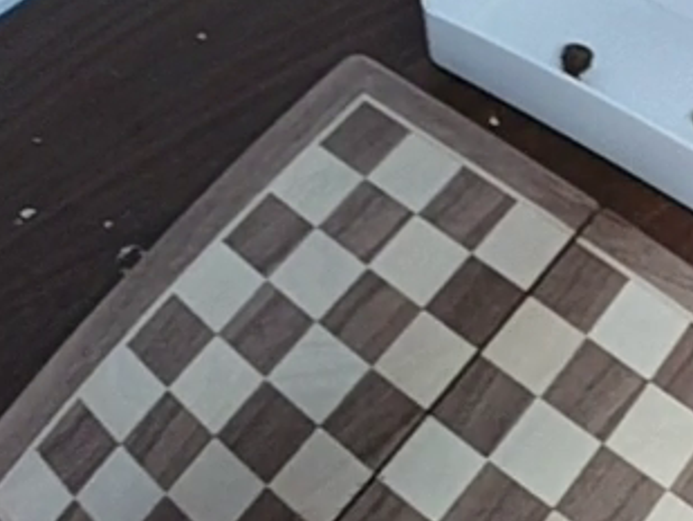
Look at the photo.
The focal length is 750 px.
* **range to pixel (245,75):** 40.2 cm
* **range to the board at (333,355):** 29.6 cm
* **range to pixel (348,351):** 29.5 cm
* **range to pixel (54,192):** 39.4 cm
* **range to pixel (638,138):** 30.8 cm
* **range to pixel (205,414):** 29.6 cm
